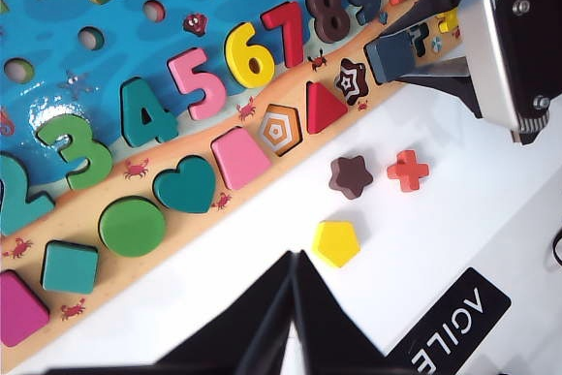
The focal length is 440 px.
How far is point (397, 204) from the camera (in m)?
0.364
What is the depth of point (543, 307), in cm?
47.9
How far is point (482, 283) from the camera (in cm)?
44.4
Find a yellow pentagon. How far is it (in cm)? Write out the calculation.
Position in the image: (334, 244)
Endpoints: (313, 244), (358, 244)
Apparent span = 358 - 313 = 45 px
Real span: about 3.5 cm
Distance from the camera = focal length * real span / apparent span = 440 * 3.5 / 45 = 34.2 cm
